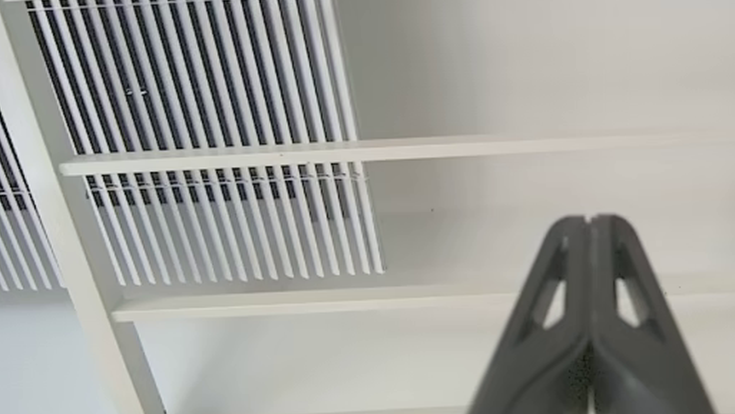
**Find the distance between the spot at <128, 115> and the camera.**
93.2 centimeters

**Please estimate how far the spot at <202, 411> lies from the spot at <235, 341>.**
10.5 centimeters

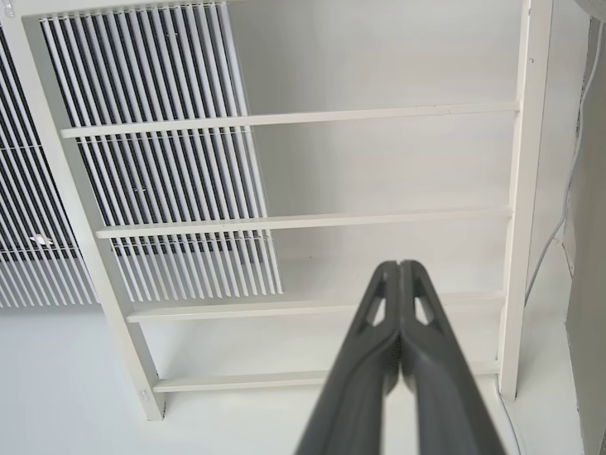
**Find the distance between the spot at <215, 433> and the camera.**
102.0 centimeters

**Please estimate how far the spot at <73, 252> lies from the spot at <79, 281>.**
9.5 centimeters

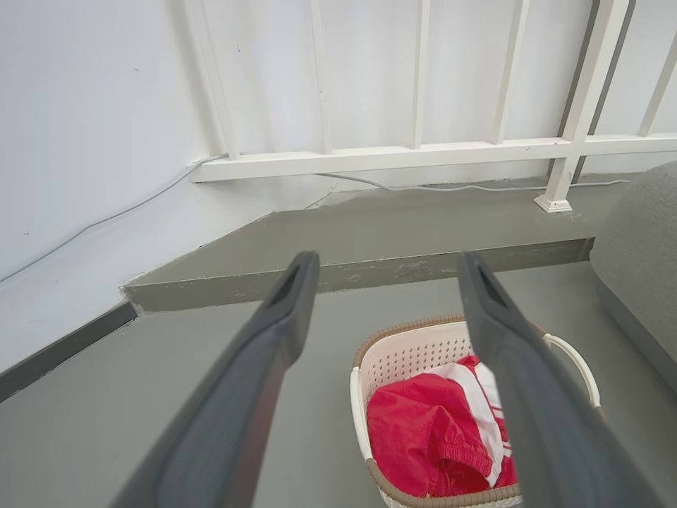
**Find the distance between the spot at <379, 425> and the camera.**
43.9 centimeters

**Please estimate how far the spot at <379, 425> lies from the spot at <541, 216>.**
66.9 centimeters

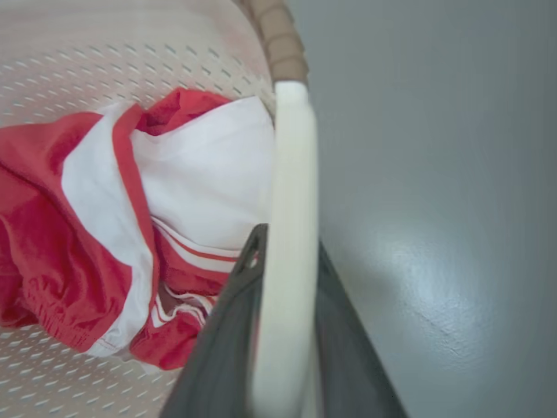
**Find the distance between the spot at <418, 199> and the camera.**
19.1 centimeters

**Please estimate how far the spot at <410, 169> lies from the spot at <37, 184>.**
24.1 centimeters

